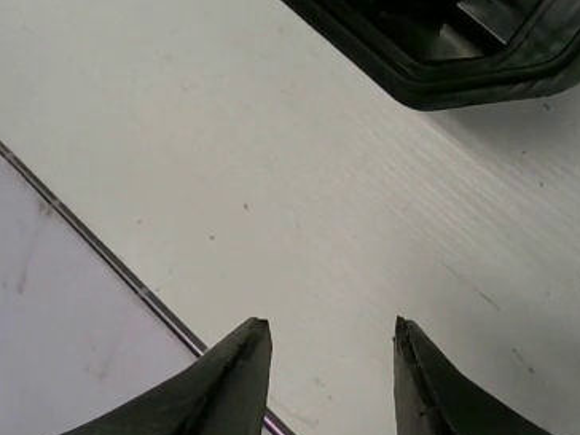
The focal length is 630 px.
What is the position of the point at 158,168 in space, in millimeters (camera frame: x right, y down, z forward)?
(-82, -30, 407)

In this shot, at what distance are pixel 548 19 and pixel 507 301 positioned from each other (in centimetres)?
16.5

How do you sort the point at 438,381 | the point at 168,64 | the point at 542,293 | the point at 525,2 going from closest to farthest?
1. the point at 438,381
2. the point at 525,2
3. the point at 542,293
4. the point at 168,64

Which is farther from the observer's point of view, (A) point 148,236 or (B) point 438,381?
(A) point 148,236

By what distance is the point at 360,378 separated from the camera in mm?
354

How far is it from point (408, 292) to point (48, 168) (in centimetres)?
28.0

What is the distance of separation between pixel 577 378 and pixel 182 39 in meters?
0.285

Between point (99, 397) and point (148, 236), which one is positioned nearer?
point (148, 236)

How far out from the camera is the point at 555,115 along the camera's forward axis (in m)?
0.272

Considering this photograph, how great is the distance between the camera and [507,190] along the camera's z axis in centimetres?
29.0

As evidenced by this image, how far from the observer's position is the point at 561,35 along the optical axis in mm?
169

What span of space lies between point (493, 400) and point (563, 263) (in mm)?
213

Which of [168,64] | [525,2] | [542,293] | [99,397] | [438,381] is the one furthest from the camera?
[99,397]

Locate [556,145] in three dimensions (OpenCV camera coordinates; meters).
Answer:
(0.121, -0.033, 0.274)

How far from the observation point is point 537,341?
0.293m

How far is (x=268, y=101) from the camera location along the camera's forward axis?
0.354 meters

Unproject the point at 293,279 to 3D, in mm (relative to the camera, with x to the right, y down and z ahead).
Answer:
(3, 37, 367)

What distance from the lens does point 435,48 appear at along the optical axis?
0.293 metres

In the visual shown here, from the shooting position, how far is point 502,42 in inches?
10.85

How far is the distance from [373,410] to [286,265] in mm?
99

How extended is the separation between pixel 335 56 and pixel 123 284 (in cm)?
22.2

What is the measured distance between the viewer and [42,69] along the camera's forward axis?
0.447 metres

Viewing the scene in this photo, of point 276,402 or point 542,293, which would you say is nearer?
point 542,293
